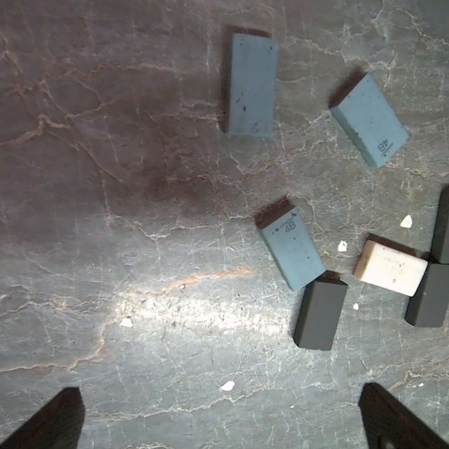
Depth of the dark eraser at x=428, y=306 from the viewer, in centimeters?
19.9 centimeters.
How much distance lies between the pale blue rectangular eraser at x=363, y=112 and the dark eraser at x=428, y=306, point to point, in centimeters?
13.4 centimeters.
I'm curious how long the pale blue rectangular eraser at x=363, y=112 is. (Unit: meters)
0.043 meters.
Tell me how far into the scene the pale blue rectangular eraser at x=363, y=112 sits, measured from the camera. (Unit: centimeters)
16.0 centimeters.
